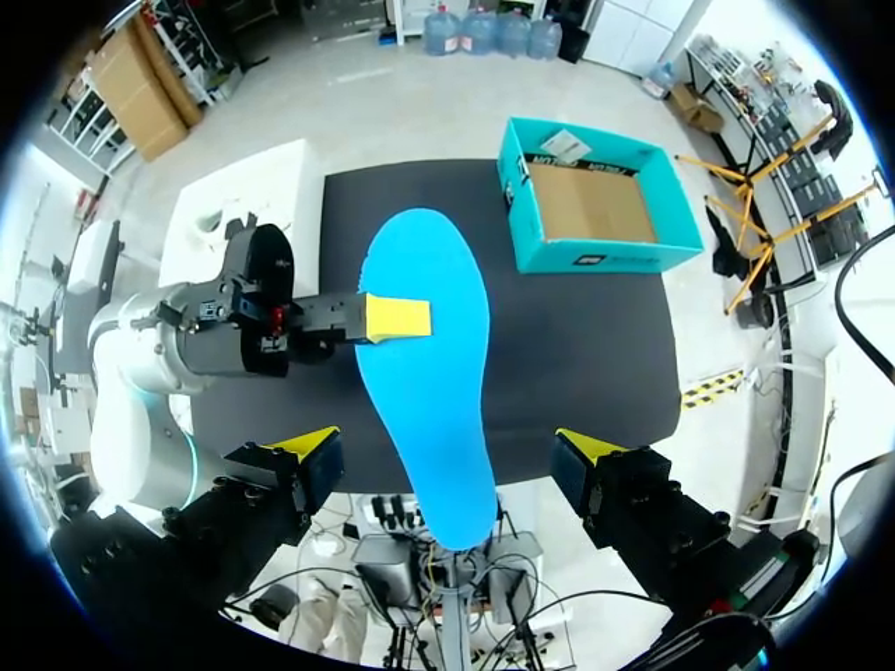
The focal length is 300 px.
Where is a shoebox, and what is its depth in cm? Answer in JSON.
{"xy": [596, 195], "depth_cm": 59.9}
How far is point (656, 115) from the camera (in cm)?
165.4
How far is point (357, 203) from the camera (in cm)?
59.0
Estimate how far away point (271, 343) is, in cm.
16.0
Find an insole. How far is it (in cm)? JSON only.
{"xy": [428, 378], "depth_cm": 18.1}
